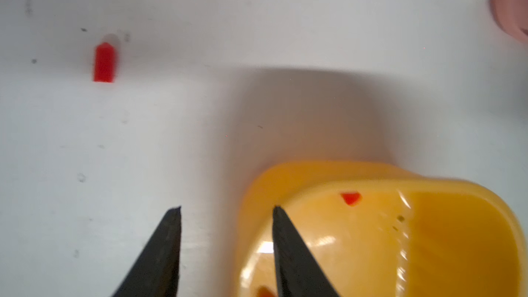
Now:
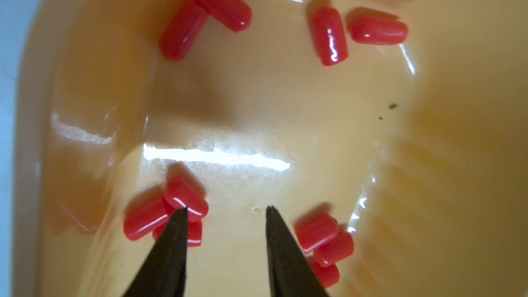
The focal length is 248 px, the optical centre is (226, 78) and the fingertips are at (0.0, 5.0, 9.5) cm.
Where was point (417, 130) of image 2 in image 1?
[419, 232]
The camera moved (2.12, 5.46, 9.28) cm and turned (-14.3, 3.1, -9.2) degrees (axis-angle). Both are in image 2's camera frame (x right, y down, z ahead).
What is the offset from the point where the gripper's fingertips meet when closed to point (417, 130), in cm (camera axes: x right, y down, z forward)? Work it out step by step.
In image 1: (419, 232)
Lens distortion: small
Corrected for the turn = (419, 232) rotated by (14.3, -3.1, 9.2) degrees = (359, 175)
Parallax in x = 359 − 417 = -58 px
Pixels from centre = 359 − 226 = 133 px
Depth = (focal length × move right − pixels from centre × move ahead) / parallax = (248 × 2.12 − 133 × 9.28) / (-58) = (525.76 − 1234.24) / (-58) = -708.48 / (-58) = 12.2 cm
Right of the camera = (x − centre x) × depth / focal length = (417 − 226) × 12.2 / 248 = 9.4 cm
Down from the camera = (y − centre y) × depth / focal length = (130 − 78) × 12.2 / 248 = 2.6 cm
Offset = (right, down, depth) − fingertips = (9.4, 2.6, 12.2) − (0.0, 5.0, 9.5) = (9.4, -2.4, 2.7) cm
Would closing now pinch that exact spot? no
